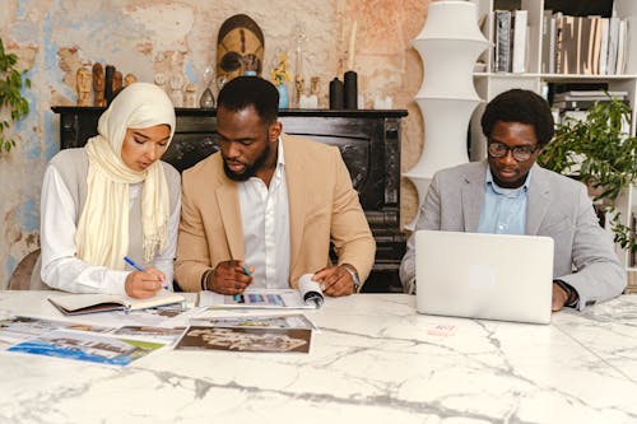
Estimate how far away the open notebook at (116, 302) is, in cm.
190.0
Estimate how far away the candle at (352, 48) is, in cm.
386.7
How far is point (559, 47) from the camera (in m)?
4.01
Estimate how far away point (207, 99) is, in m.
3.68
